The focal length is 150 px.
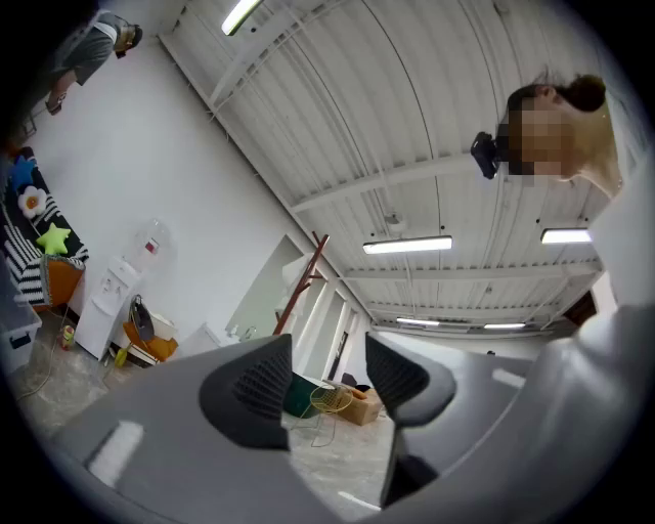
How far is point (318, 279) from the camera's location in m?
3.197

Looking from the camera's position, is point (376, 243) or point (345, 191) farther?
point (376, 243)

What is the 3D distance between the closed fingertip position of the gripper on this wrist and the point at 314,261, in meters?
0.746

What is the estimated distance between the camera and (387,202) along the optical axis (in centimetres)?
181.8

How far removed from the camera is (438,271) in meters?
2.360

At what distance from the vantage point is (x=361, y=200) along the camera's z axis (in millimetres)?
1924

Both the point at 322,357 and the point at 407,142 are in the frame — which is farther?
the point at 322,357

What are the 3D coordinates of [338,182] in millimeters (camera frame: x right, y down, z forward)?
(101, -999, 1851)

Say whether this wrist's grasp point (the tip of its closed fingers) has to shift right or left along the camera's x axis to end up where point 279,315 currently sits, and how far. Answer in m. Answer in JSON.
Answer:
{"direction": "left", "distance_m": 0.261}

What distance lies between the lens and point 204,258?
139.6 cm

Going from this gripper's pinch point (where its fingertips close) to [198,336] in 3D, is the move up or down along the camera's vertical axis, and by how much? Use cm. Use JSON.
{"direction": "down", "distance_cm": 76.2}

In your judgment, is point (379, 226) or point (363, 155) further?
point (379, 226)

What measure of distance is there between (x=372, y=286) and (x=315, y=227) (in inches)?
77.63

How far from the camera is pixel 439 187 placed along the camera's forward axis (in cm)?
141.1

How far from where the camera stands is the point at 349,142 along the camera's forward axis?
4.588 feet

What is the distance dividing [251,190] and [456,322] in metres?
5.537

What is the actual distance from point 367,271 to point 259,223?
223.5 centimetres

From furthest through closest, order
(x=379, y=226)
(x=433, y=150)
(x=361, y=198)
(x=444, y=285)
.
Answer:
(x=444, y=285) → (x=379, y=226) → (x=361, y=198) → (x=433, y=150)

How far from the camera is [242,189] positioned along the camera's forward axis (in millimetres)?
1778

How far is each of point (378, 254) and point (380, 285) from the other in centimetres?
108.0

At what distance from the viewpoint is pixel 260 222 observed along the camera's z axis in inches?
79.38

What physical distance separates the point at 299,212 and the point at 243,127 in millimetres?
1481

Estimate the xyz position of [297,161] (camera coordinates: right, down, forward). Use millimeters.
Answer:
(-427, -1283, 1765)

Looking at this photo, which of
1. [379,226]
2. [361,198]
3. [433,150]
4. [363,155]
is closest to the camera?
[433,150]

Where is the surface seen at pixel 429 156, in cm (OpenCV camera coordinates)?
(99.0, -104.7, 121.0)

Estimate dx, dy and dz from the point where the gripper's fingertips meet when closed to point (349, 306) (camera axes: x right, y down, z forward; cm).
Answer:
(49.4, 116.3, 382.3)

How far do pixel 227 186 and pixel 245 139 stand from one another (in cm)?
68.9
